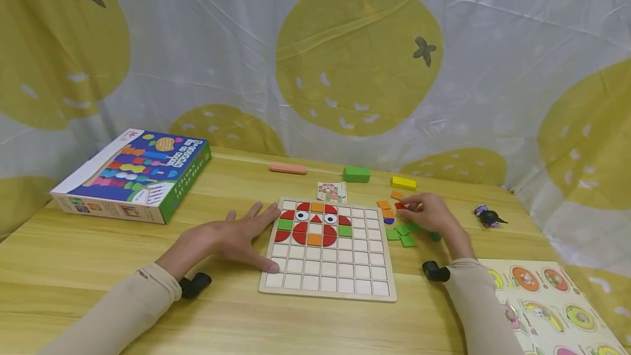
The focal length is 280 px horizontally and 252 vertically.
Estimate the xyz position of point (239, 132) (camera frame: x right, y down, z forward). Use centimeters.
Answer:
(-18.2, -12.0, 68.1)

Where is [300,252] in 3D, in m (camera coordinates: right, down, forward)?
(-0.026, 0.147, 0.502)

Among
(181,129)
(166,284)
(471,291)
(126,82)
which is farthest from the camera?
(181,129)

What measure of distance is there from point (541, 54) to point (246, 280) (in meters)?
0.683

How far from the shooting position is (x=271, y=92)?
1.954 feet

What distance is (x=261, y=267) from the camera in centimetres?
45.9

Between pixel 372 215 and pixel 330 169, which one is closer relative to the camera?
pixel 372 215

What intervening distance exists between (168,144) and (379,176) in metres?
0.495

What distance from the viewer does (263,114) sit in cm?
64.0

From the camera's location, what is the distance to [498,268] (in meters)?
0.524

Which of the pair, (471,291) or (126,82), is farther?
(126,82)

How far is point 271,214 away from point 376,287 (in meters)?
0.244

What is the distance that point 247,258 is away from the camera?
43.1cm

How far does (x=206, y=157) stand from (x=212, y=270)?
0.300 meters

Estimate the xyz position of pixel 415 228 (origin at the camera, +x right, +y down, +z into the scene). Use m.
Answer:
(0.212, 0.120, 0.578)

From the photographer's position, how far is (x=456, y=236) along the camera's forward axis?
0.458 m

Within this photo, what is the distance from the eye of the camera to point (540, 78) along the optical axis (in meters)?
0.517

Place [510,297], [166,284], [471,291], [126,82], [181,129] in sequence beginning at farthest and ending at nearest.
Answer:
[181,129], [126,82], [510,297], [471,291], [166,284]

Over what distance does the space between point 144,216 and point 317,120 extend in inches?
15.52

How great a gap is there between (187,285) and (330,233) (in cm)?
25.0

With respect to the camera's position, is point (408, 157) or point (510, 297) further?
point (408, 157)

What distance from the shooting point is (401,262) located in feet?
1.675

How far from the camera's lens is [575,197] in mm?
565
